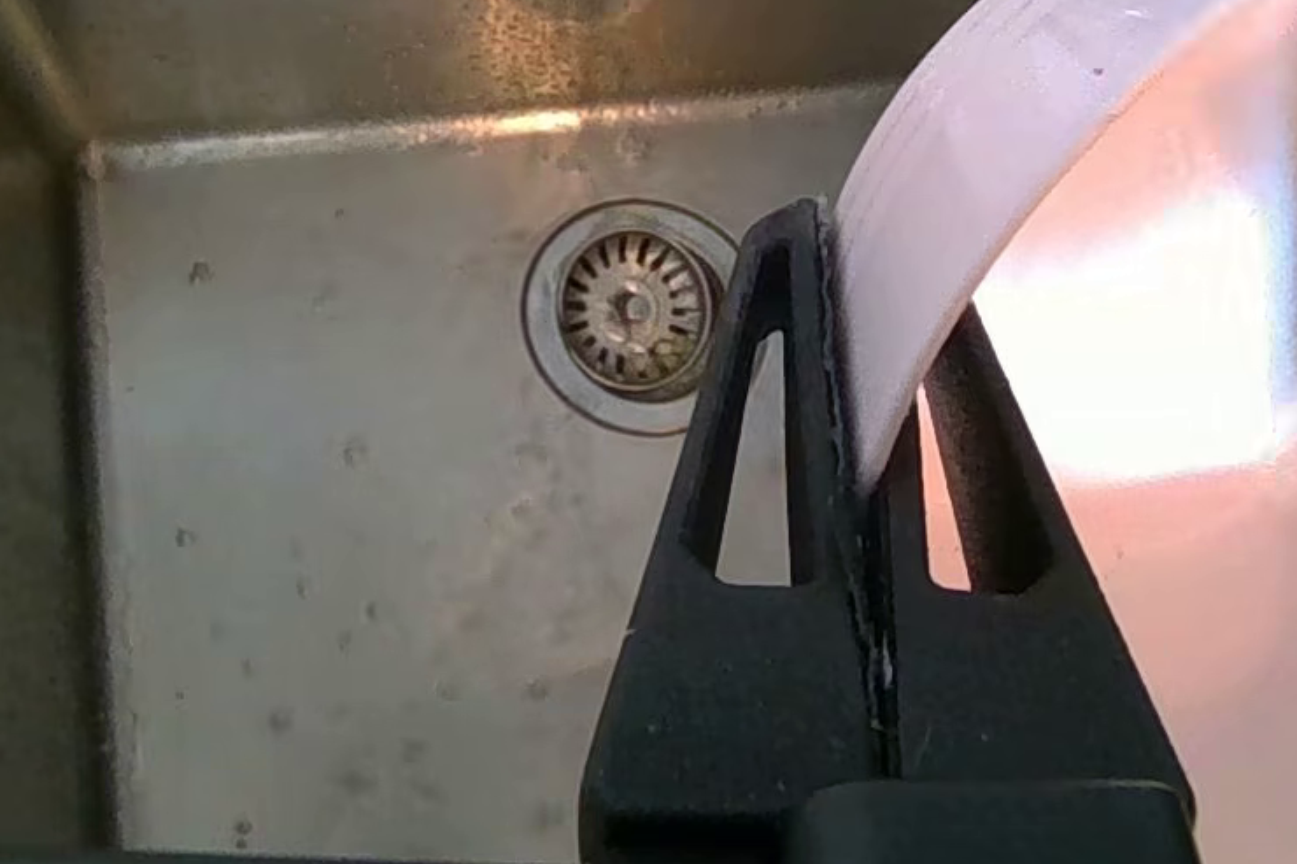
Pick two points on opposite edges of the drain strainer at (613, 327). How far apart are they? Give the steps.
True span: about 11.0 cm
Opposite edges: (588, 417), (648, 202)
Span in pixels = sqrt((648 - 588)^2 + (417 - 202)^2) = 223 px
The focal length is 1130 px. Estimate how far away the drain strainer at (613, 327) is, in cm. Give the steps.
Depth = focal length * true span / span in pixels = 1130 * 11.0 / 223 = 55.7 cm
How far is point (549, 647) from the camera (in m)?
0.479
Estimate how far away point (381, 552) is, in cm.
47.6
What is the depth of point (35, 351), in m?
0.411
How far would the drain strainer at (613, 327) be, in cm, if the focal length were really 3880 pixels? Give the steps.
Depth = focal length * true span / span in pixels = 3880 * 11.0 / 223 = 191.4 cm
